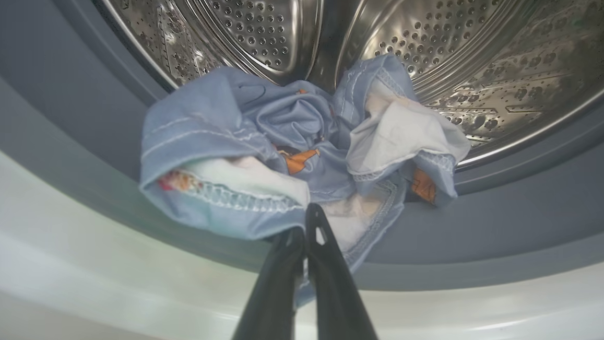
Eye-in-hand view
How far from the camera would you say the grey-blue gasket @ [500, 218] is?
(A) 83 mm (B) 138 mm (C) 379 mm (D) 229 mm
B
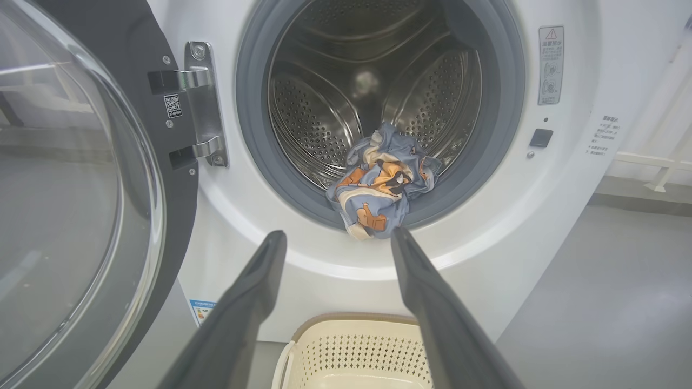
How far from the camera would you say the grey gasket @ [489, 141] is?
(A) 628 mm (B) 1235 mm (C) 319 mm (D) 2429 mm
C
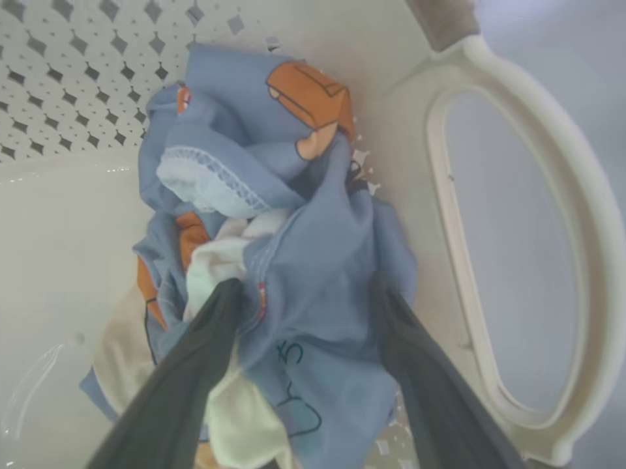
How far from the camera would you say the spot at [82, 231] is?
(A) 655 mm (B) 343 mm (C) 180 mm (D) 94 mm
C
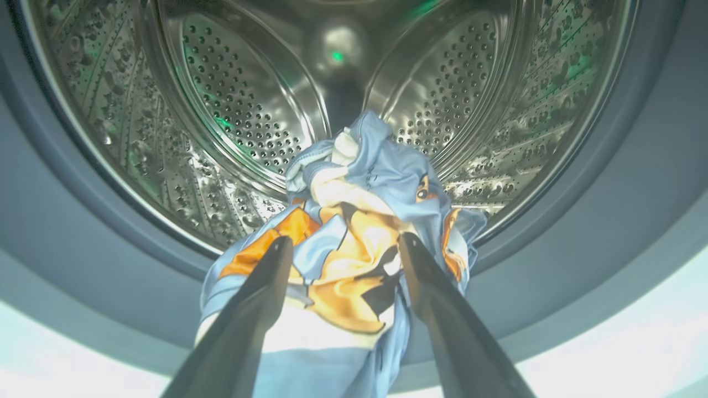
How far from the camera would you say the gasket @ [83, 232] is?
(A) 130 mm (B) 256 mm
A
